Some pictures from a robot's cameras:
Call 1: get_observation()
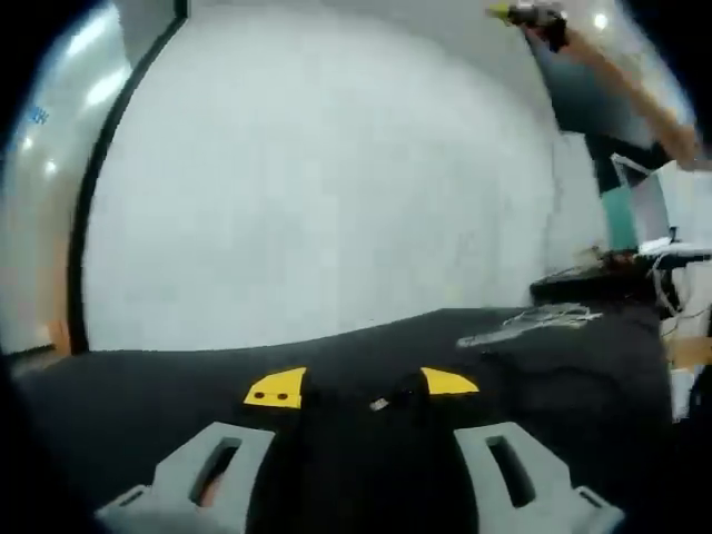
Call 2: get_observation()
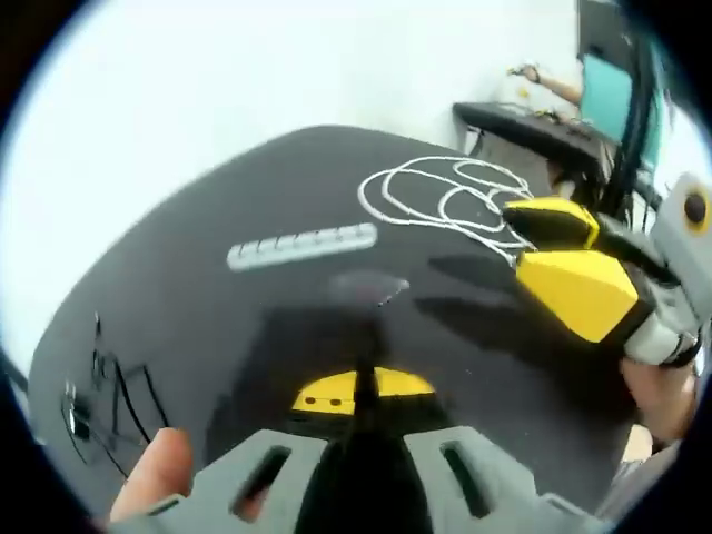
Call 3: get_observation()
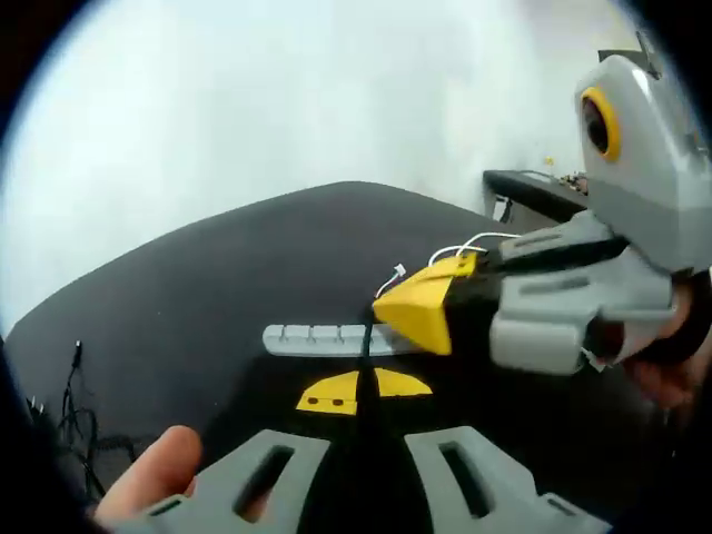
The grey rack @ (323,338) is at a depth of 133 millimetres.
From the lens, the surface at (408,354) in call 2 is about 124 millimetres away.
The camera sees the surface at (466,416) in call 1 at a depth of 62 millimetres.
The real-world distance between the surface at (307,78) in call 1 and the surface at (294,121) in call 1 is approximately 216 millimetres.
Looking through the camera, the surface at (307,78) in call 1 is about 623 millimetres away.
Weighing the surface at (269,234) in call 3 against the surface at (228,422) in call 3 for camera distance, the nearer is the surface at (228,422) in call 3.
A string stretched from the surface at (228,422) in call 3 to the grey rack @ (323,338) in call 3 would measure 76 millimetres.
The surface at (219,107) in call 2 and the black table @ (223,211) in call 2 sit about 267 millimetres from each other.
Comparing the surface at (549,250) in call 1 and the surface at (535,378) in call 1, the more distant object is the surface at (549,250) in call 1.
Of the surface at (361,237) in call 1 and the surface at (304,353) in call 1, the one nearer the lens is the surface at (304,353) in call 1.
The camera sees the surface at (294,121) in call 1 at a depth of 618 millimetres.
